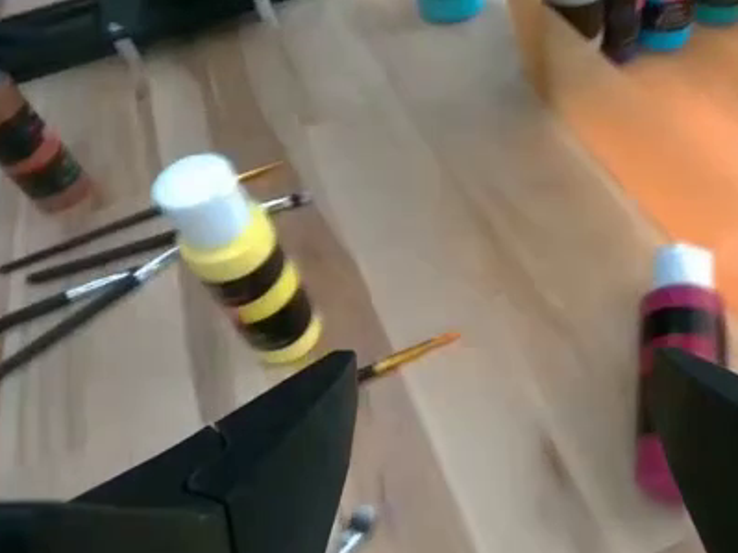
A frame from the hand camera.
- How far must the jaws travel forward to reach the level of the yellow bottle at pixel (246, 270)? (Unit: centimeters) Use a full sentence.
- Looking down the gripper's axis, the fingertips are behind the yellow bottle at pixel (246, 270) by 11.0 cm.
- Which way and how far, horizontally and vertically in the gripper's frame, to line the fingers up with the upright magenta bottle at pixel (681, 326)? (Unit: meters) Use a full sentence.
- To line the gripper up with the upright magenta bottle at pixel (681, 326) in its own frame, it should move 0.073 m right and 0.044 m down.
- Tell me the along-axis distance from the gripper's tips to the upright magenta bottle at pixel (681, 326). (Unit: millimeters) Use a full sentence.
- Depth-wise, along the approach, the upright magenta bottle at pixel (681, 326) lies in front of the fingers by 106 mm.
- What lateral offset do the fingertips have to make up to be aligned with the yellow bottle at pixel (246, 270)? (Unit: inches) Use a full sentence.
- To line the gripper up with the yellow bottle at pixel (246, 270), it needs to move 3.5 in left.
